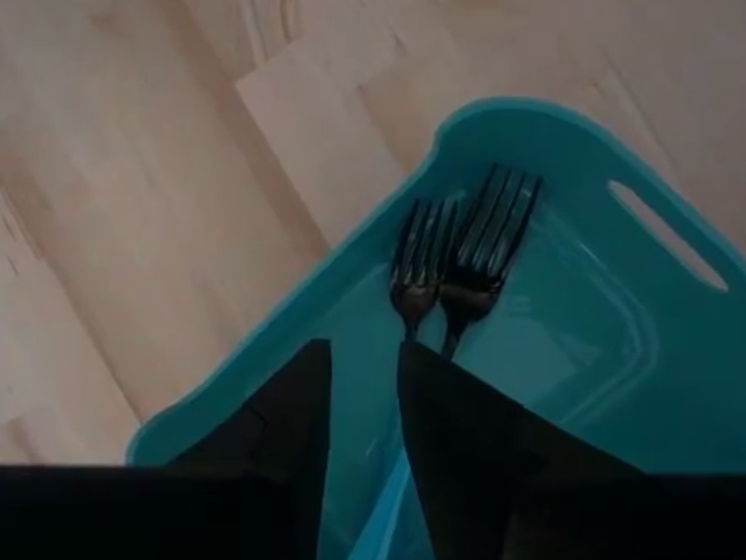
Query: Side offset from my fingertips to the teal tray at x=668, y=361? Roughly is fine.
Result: Right 0.13 meters.
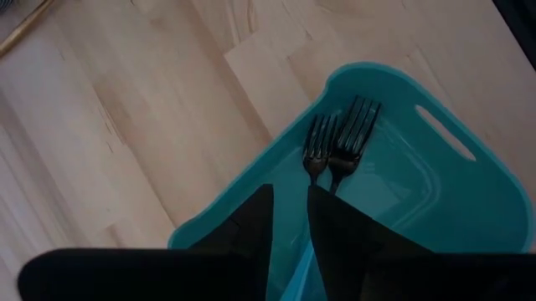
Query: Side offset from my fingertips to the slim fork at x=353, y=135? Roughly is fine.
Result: Right 0.06 meters.
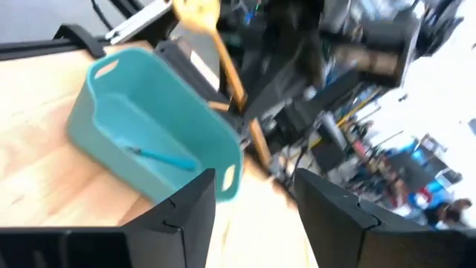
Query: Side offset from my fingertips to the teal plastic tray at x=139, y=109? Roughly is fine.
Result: Left 0.16 meters.
